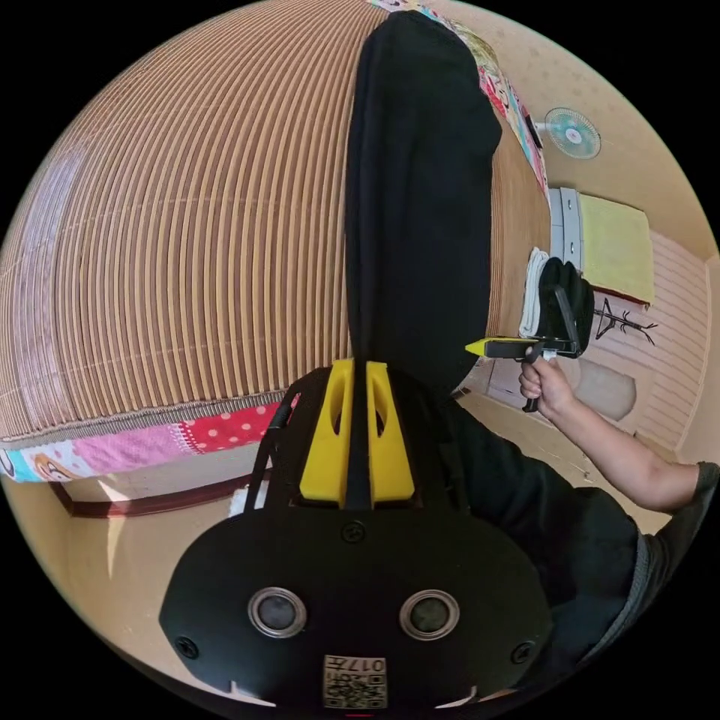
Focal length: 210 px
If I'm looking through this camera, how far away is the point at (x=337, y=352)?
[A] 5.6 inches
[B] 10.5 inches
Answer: B
